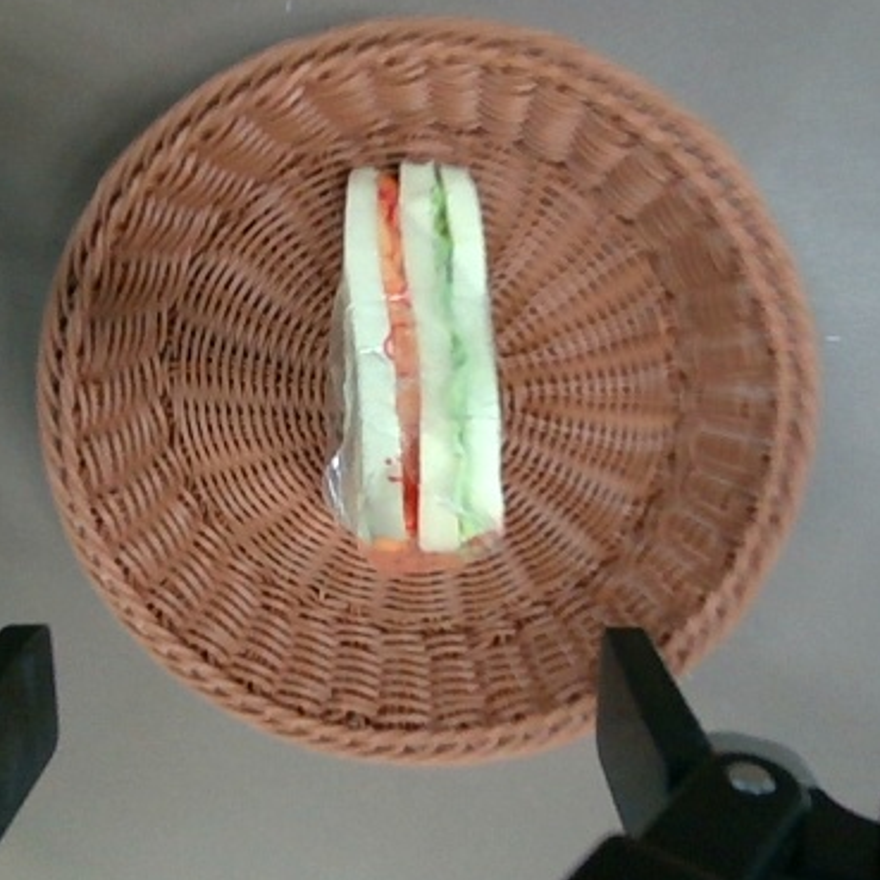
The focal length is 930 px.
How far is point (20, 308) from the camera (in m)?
0.399
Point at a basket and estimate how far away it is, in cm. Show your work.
Position in the image: (146, 478)
Edges: (39, 392), (814, 392)
Size in pixels = 814 - 39 = 775 px
Physical size: about 29.2 cm
Distance = focal length * physical size / size in pixels = 930 * 29.2 / 775 = 35.0 cm
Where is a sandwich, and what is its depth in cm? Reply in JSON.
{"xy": [418, 358], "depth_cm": 30.6}
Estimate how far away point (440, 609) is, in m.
0.410
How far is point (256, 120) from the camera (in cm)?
34.2
